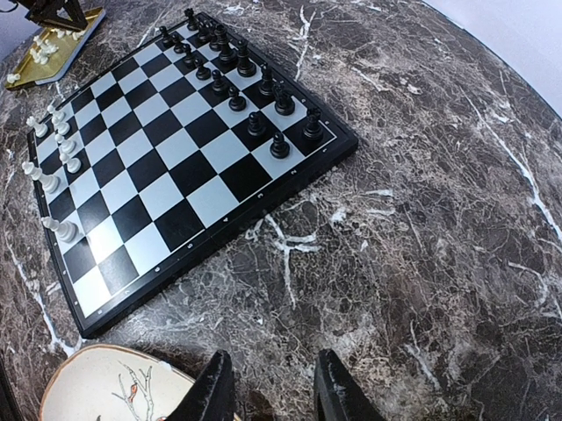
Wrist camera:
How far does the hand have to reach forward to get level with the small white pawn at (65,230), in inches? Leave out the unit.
5.2
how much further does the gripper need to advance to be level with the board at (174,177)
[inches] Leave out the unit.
6.5
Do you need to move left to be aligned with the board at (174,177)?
yes
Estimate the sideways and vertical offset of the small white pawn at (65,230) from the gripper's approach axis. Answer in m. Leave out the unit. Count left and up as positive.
+0.185, -0.024
